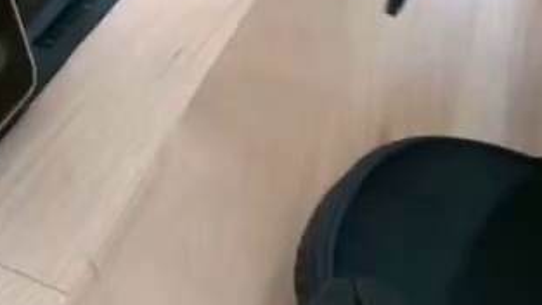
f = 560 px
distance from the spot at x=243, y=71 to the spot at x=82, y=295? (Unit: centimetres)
Roughly 10.0 centimetres.
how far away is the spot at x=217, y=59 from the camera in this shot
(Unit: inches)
Roughly 8.4 inches.
